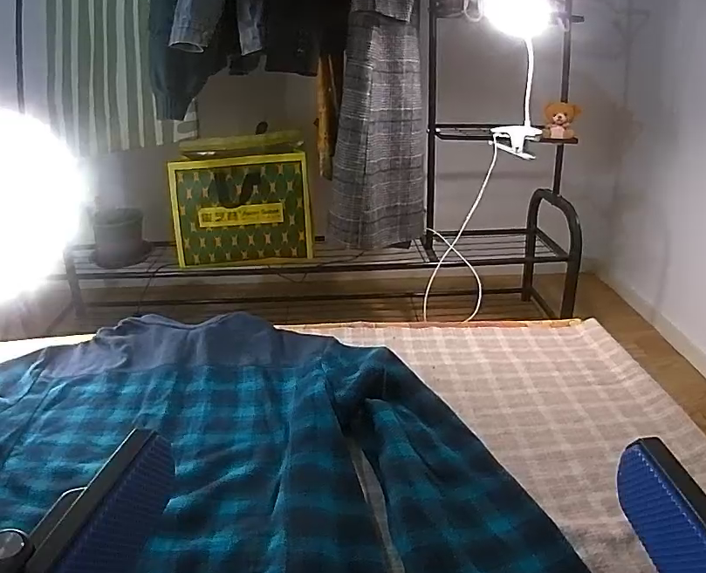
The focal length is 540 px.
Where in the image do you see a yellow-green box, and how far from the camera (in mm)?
(241, 213), 1250 mm

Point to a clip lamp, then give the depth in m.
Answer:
(514, 8), 0.928 m

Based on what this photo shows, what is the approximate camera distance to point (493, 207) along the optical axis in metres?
1.761

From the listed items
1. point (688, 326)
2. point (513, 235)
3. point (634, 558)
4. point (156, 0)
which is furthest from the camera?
point (513, 235)

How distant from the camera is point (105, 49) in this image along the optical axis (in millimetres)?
1140

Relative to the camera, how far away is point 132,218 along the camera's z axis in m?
1.356

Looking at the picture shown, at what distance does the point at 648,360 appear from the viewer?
51.39 inches

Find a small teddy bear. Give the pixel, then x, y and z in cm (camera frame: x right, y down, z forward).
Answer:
[558, 119], at (50.5, -41.7, 122.4)

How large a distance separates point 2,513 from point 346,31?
1003 millimetres

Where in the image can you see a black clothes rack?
[435,21]

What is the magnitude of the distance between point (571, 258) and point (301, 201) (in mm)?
688

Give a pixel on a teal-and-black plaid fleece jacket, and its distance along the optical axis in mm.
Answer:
(248, 509), 483 mm

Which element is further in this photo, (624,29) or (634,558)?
(624,29)

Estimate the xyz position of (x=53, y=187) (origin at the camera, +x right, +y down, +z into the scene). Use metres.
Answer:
(-0.567, -0.183, 0.892)

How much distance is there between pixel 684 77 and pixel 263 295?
1.408m

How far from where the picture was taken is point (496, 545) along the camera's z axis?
0.432 meters

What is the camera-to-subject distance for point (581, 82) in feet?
5.190

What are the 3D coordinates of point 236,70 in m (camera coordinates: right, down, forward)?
(-0.310, -0.562, 1.308)

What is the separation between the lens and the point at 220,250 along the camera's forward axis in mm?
1287

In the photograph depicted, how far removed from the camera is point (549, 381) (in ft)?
2.305

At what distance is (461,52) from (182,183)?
90.1 centimetres

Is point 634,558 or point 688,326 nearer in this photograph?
point 634,558

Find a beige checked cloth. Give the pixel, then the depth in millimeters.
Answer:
(562, 396), 664 millimeters
